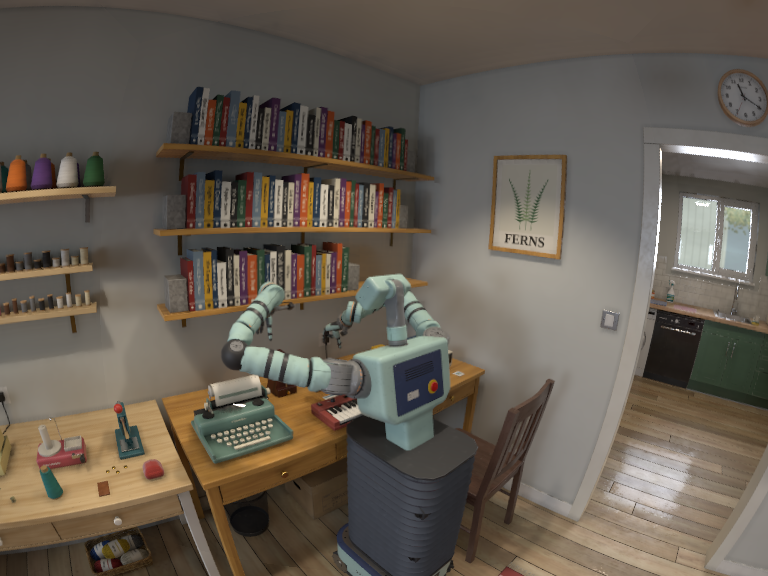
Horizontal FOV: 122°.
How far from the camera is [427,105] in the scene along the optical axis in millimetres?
2144

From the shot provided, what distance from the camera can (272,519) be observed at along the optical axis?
63.89 inches

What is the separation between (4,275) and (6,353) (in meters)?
0.355

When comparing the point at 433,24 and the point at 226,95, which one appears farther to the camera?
the point at 433,24

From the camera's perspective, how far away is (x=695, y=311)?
301.8 centimetres

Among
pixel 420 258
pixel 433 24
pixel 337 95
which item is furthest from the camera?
pixel 420 258

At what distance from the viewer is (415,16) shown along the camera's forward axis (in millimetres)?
1271

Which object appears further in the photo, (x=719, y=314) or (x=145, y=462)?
(x=719, y=314)

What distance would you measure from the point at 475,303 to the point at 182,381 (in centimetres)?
161.8

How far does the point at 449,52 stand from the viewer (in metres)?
1.612

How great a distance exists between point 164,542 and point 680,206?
5.809 meters

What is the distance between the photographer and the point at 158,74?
1.132 m

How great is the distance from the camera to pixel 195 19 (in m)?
1.156

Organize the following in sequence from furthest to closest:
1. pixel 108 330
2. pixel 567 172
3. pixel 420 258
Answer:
pixel 420 258
pixel 567 172
pixel 108 330

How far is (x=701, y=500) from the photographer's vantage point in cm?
145.4

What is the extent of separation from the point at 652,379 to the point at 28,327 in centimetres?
534.2

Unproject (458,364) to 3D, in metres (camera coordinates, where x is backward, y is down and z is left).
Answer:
(-2.061, 0.449, -0.437)

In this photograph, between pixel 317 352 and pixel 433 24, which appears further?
pixel 317 352

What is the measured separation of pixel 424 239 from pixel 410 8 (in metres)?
1.397

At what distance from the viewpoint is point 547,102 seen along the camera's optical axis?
1570mm

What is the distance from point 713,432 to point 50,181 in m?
4.702

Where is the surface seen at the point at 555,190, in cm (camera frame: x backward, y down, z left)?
(-161.3, -48.3, -85.0)

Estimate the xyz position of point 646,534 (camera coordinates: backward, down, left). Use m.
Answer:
(-1.345, 1.417, -1.509)
